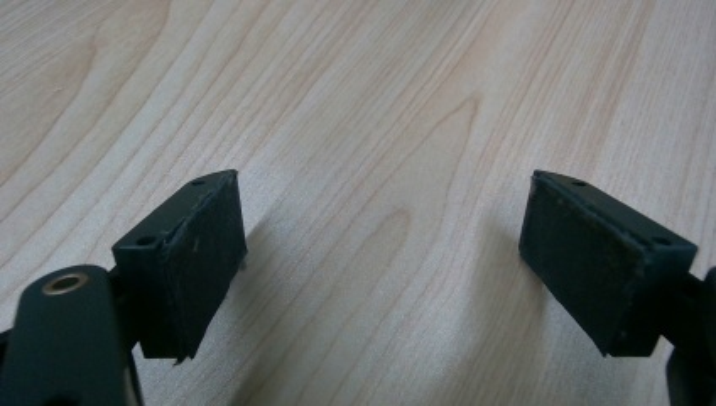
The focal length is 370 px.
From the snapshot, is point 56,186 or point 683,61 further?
point 683,61

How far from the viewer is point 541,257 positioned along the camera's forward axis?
8.7 centimetres

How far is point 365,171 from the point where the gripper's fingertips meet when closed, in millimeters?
14

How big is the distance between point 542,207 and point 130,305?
0.085 m

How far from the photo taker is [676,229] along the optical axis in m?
0.107

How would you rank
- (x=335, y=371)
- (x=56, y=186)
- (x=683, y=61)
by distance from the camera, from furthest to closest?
(x=683, y=61) → (x=56, y=186) → (x=335, y=371)

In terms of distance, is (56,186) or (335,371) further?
(56,186)

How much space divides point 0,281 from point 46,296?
0.214ft

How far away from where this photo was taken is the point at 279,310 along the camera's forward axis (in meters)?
0.097

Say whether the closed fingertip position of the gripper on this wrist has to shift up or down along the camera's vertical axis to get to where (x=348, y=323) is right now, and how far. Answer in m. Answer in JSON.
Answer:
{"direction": "down", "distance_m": 0.030}

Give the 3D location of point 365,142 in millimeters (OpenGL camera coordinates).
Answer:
(2, 19, -118)

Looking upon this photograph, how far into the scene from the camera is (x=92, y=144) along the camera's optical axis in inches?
4.63

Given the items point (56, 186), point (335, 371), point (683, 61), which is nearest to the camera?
point (335, 371)

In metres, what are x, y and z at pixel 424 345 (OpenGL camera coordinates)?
(0.017, -0.036, -0.093)

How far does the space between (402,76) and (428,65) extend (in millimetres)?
11

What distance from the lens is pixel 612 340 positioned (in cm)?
6.6

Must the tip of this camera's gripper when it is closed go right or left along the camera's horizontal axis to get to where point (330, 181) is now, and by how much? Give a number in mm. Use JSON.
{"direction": "left", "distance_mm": 18}

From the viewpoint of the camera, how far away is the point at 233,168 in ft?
0.375

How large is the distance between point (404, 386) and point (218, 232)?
5.8 cm

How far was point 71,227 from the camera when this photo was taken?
106 millimetres

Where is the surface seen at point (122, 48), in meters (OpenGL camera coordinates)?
(-0.087, 0.057, -0.134)

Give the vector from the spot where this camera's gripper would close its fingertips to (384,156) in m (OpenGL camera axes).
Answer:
(-0.002, 0.017, -0.005)

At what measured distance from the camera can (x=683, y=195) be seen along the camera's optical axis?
0.111 meters

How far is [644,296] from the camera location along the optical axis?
0.060 meters

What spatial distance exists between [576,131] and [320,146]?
0.085 m

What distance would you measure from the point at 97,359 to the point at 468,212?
0.093 meters
